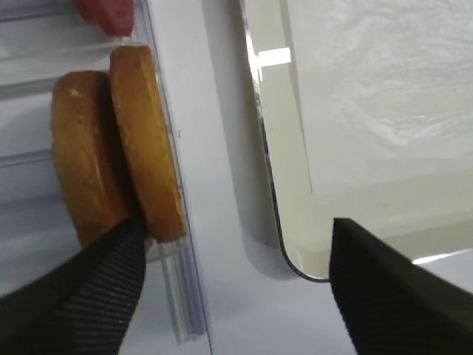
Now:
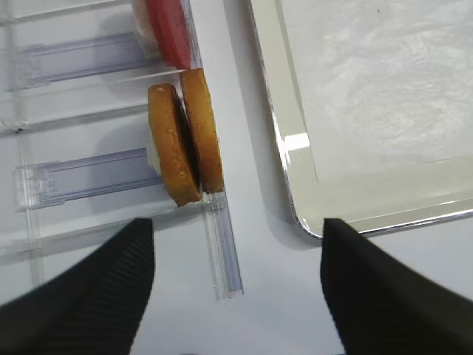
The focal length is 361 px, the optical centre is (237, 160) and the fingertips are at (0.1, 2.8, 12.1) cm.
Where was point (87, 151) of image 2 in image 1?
out of view
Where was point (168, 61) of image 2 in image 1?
[93, 22]
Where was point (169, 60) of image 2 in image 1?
[94, 22]
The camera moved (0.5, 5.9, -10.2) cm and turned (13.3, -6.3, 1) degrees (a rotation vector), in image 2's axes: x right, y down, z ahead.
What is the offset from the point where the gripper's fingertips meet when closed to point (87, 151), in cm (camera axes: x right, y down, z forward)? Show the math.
In image 1: out of view, so can't triangulate
Depth by eye ≈ 33.4 cm
Right of the camera ≈ -13.7 cm
Down from the camera ≈ -0.8 cm
From the fingertips = (right, down, depth) − fingertips = (-13.7, -0.8, 33.4) − (0.1, 2.8, 12.1) = (-13.8, -3.6, 21.3) cm
Would closing now pinch that exact spot? no
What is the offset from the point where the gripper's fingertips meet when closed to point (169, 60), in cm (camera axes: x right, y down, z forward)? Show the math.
In image 1: (94, 22)
Lens distortion: small
With the camera's turn undone = (94, 22) rotated by (-13.3, 6.3, -1) degrees = (143, 117)
Parallax in y = 117 − 60 = 57 px
Pixels from centre = 117 − 160 = -43 px
Depth = (focal length × move down − pixels from centre × move ahead) ÷ parallax = (361 × 5.9 − (-43) × (-10.2)) ÷ 57 = (2129.9 − 438.6) ÷ 57 = 1691.3 ÷ 57 = 29.7 cm
Right of the camera = (x − centre x) × depth ÷ focal length = (169 − 237) × 29.7 ÷ 361 = -5.6 cm
Down from the camera = (y − centre y) × depth ÷ focal length = (60 − 160) × 29.7 ÷ 361 = -8.2 cm
From the fingertips = (right, down, depth) − fingertips = (-5.6, -8.2, 29.7) − (0.1, 2.8, 12.1) = (-5.7, -11.0, 17.6) cm
Would closing now pinch that exact spot? no
